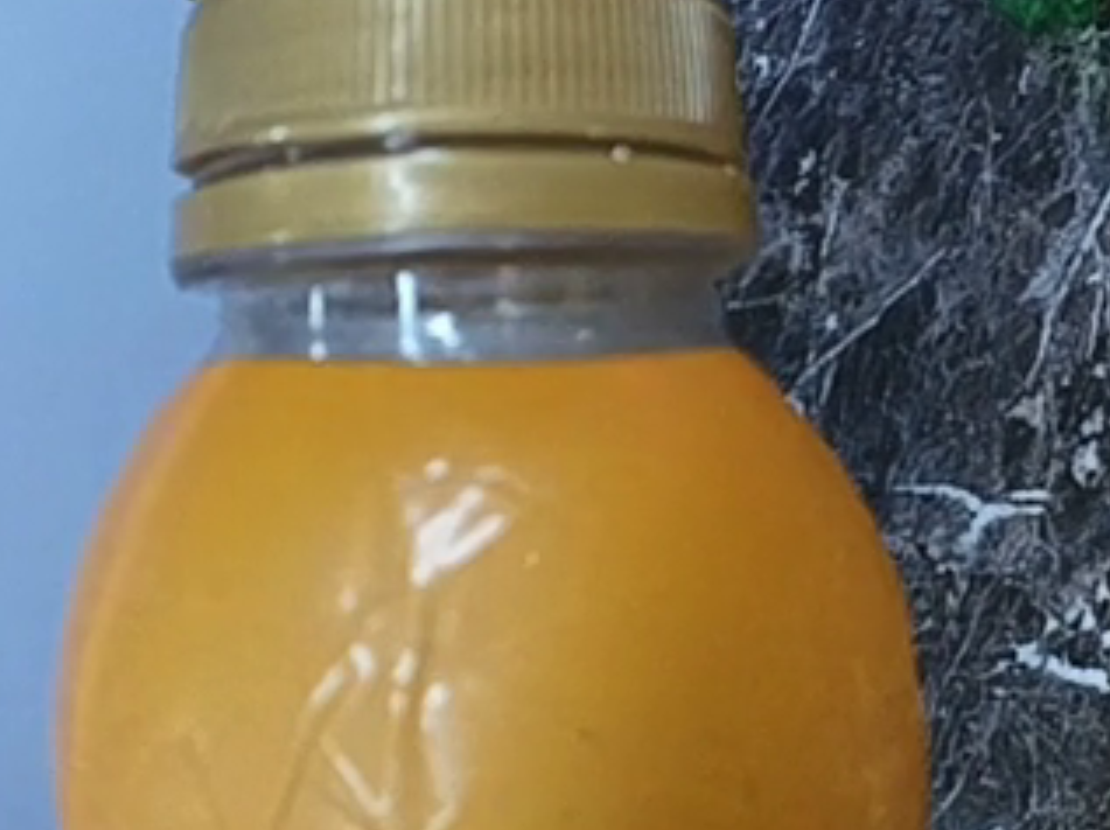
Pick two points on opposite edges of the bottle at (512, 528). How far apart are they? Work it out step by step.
True size: about 4.9 cm
Edge pixels: (99, 528), (873, 528)
Size in the image = 873 - 99 = 774 px
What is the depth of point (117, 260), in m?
0.614
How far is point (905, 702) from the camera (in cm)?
7.0
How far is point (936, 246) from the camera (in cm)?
47.6
